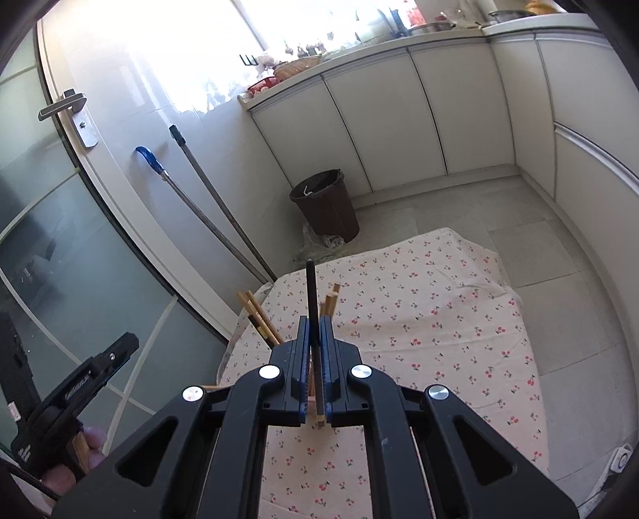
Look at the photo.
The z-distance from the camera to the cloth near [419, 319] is 15.3in.
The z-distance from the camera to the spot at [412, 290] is 17.5in.
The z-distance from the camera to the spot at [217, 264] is 29.0in.
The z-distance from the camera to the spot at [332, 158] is 43.7in.
